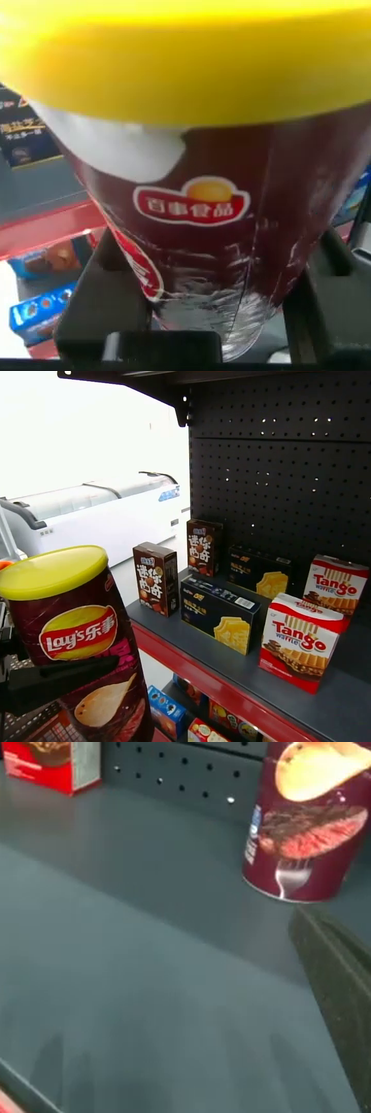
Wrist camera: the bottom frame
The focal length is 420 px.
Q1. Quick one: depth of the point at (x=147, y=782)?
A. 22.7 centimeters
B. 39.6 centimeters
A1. B

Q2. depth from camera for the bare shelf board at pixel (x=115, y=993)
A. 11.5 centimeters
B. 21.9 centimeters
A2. B

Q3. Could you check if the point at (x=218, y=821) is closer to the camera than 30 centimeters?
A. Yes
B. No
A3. B

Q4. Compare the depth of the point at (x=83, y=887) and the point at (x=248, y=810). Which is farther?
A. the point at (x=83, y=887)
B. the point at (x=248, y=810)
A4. B

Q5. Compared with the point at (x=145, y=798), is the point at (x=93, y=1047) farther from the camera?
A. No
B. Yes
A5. A

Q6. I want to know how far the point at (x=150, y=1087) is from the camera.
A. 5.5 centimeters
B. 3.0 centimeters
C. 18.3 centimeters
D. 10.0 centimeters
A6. C

